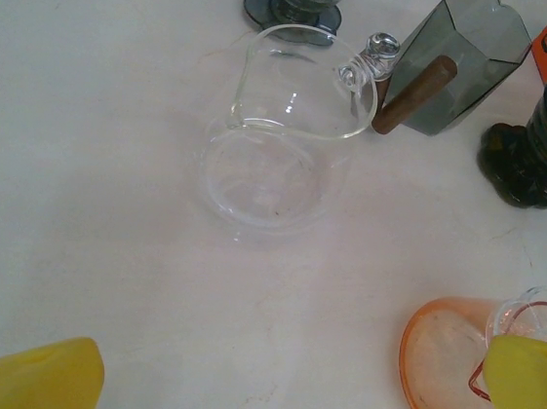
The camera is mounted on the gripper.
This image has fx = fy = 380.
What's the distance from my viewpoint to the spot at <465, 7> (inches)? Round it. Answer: 12 inches
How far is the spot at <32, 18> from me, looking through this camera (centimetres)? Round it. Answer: 30 centimetres
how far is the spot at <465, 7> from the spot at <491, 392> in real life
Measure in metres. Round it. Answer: 0.31 metres
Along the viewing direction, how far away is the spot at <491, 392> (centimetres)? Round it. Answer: 9 centimetres
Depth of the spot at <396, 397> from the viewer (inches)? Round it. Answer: 10 inches
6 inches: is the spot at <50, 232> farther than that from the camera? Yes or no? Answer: Yes
